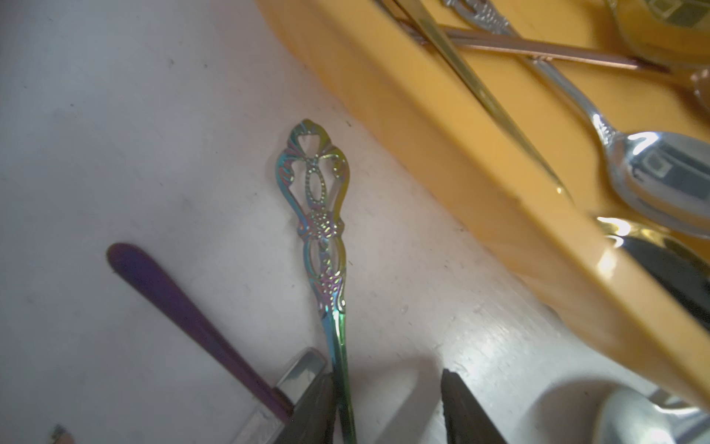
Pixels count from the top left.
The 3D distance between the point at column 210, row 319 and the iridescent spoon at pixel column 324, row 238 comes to 5.5 cm.
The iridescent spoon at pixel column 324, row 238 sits 9.6 cm from the camera.
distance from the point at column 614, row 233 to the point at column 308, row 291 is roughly 11.8 cm
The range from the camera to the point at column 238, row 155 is 10.2 cm.
